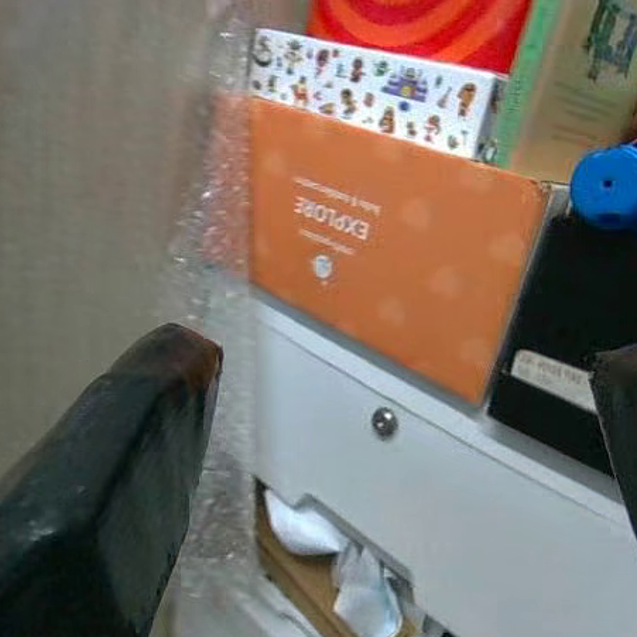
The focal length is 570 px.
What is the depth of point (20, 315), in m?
0.37
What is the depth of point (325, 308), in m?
0.42
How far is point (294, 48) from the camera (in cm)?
42.8
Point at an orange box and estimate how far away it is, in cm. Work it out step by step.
Pixel: (390, 270)
Endpoints: (344, 333), (403, 141)
Size in pixels = √((403 − 344)² + (333 − 141)²) = 201 px
Physical size ≈ 13.6 cm
Distance = focal length × physical size / size in pixels = 570 × 13.6 / 201 = 38.6 cm
